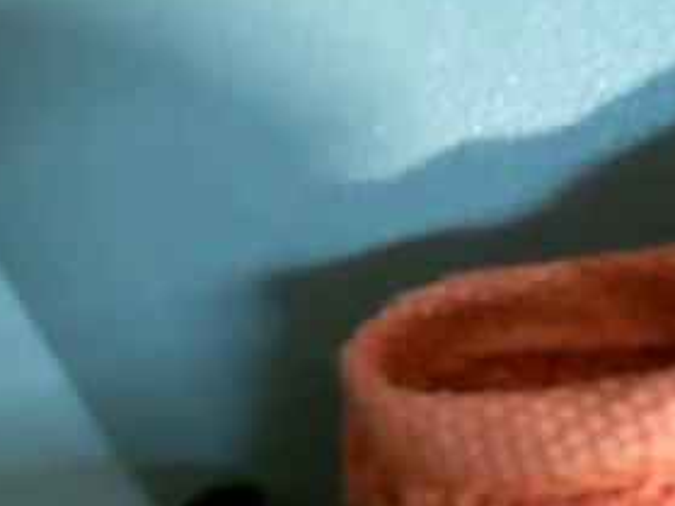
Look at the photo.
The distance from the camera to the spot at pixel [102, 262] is 12 cm.
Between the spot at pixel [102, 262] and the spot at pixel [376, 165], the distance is 2 cm.
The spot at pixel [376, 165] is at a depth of 12 cm.
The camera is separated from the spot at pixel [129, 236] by 12 cm.
